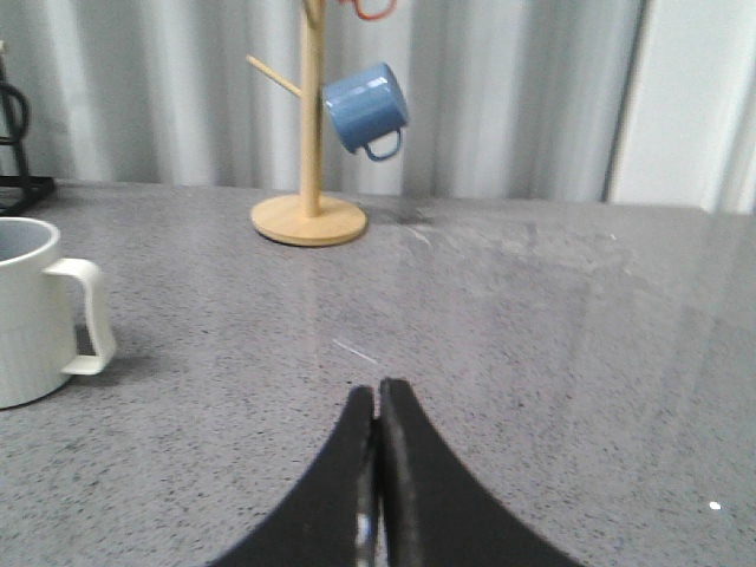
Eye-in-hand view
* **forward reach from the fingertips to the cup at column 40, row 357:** 0.207 metres
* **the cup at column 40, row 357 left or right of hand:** Left
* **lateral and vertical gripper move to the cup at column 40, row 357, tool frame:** Left by 0.198 metres / down by 0.097 metres
